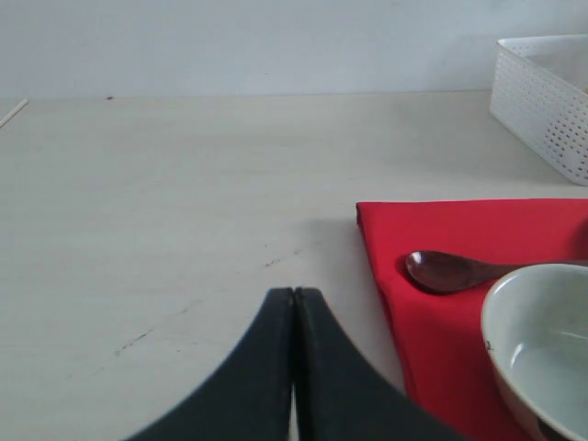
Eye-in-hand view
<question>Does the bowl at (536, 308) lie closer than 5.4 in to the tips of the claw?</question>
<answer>No</answer>
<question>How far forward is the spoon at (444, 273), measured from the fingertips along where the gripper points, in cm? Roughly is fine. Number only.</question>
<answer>21</answer>
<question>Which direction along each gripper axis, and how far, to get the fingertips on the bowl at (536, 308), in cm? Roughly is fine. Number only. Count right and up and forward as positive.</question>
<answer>15, -10, 15</answer>
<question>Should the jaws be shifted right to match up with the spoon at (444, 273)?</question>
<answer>Yes</answer>
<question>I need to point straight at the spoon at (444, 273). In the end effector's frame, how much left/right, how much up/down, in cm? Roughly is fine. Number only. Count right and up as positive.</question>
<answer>12, -10</answer>
